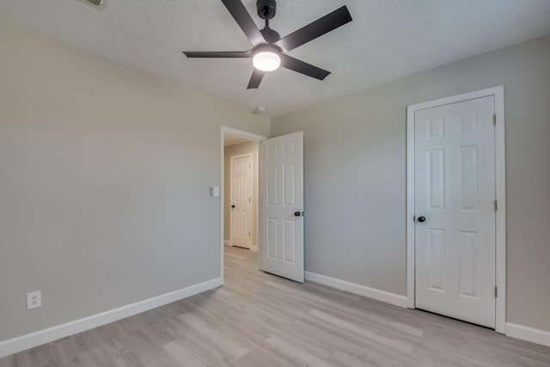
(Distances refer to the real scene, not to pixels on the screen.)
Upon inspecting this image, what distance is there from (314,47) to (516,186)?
2.14 m

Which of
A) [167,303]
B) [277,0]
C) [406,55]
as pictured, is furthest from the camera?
[167,303]

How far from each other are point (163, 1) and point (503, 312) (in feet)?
12.0

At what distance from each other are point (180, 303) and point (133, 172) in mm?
1543

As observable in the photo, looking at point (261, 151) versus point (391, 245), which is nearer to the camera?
point (391, 245)

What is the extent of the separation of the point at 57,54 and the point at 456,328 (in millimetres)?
4307

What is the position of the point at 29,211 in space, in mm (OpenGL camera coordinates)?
(-1984, -229, -2027)

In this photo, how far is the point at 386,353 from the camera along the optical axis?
1.95 meters

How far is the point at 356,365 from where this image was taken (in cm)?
181

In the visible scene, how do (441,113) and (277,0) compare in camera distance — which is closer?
(277,0)

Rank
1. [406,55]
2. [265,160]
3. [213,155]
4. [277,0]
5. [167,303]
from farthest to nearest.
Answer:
1. [265,160]
2. [213,155]
3. [167,303]
4. [406,55]
5. [277,0]

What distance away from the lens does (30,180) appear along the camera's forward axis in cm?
203

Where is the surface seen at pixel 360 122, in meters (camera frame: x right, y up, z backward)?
(1.07, 0.76, -3.14)

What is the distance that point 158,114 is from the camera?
281 cm

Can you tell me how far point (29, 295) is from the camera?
2.02 meters

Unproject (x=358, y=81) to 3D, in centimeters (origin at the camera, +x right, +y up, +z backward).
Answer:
(96, 117, -287)

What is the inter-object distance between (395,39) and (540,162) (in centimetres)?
158

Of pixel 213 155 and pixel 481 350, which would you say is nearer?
pixel 481 350

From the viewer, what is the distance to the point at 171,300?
9.37 feet

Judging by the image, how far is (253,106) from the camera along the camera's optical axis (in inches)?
143

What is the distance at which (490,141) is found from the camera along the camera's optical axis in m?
2.29

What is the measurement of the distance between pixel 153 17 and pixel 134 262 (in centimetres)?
224

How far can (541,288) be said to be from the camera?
2.06m
